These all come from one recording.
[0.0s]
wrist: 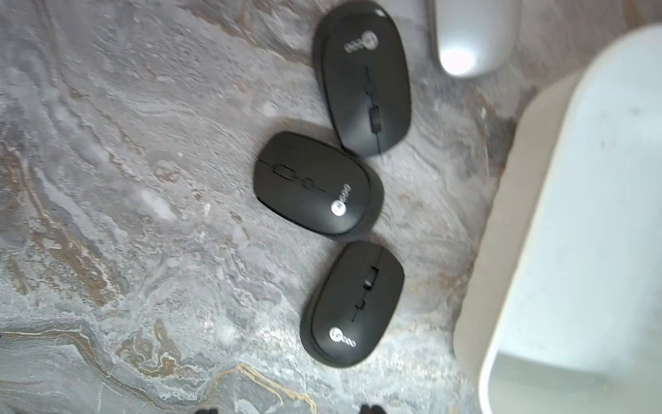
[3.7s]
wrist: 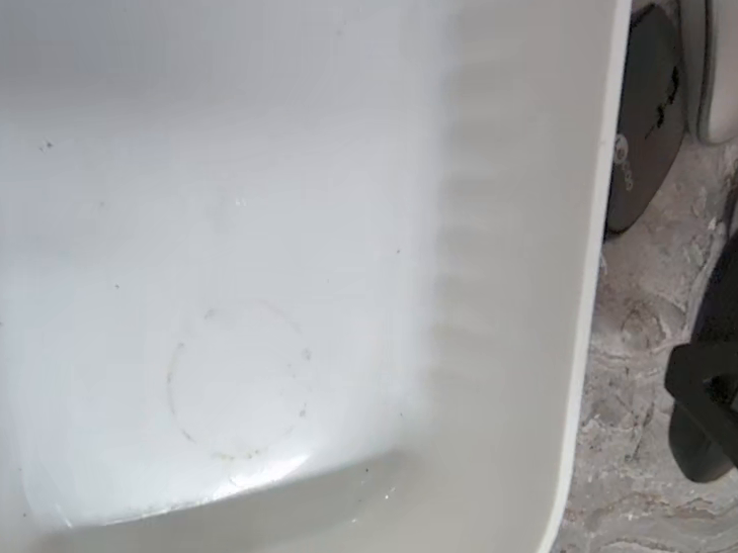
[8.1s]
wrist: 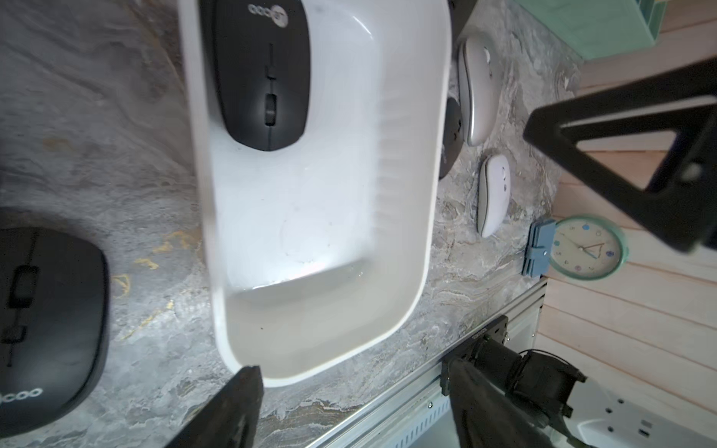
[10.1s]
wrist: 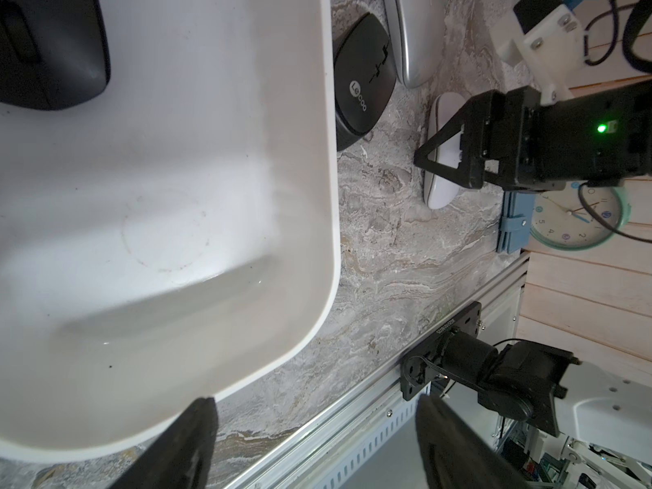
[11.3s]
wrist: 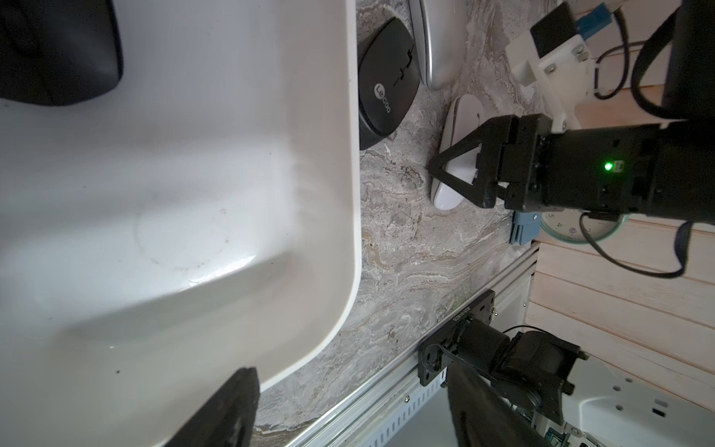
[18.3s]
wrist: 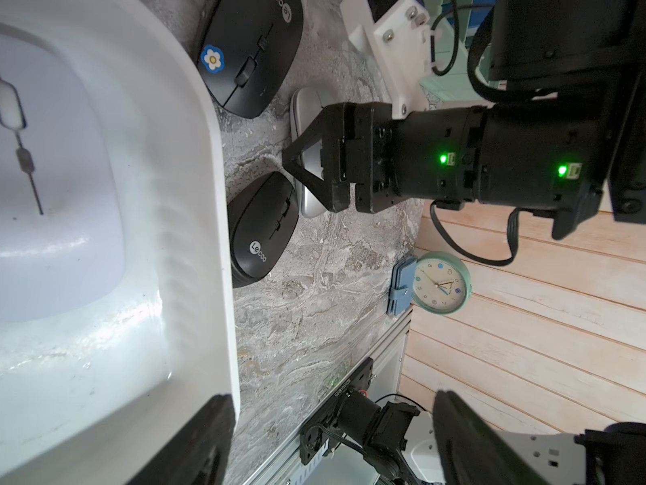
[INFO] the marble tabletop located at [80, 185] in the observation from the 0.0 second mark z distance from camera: 24.0 centimetres
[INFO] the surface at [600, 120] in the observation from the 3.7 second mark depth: 18.5 centimetres
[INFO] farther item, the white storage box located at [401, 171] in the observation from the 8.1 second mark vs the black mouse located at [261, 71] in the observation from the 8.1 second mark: the white storage box
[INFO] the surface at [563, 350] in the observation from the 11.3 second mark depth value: 32.3 centimetres
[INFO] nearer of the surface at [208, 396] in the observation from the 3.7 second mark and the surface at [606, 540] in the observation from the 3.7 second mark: the surface at [208, 396] in the observation from the 3.7 second mark
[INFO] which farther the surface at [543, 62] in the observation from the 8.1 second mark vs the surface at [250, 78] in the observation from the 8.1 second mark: the surface at [543, 62] in the observation from the 8.1 second mark
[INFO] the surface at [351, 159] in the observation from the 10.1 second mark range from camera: 23.8 centimetres
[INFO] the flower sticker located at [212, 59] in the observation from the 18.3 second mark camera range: 15.7 centimetres
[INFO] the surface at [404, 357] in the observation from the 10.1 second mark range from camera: 36.8 centimetres
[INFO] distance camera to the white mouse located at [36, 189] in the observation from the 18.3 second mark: 11.4 centimetres
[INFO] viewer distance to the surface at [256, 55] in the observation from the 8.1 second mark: 14.0 centimetres
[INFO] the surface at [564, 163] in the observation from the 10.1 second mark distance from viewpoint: 20.1 centimetres
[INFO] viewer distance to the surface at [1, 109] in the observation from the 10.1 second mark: 11.1 centimetres
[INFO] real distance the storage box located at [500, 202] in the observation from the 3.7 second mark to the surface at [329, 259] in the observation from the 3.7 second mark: 5.6 centimetres
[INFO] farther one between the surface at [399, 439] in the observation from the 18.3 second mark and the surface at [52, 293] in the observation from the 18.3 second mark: the surface at [399, 439] in the observation from the 18.3 second mark
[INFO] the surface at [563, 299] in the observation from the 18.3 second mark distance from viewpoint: 51.3 centimetres
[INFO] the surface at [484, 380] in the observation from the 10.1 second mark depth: 35.0 centimetres
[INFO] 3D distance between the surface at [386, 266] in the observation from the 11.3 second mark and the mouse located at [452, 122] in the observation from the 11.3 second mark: 16.1 centimetres
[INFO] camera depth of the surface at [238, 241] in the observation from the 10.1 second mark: 18.8 centimetres
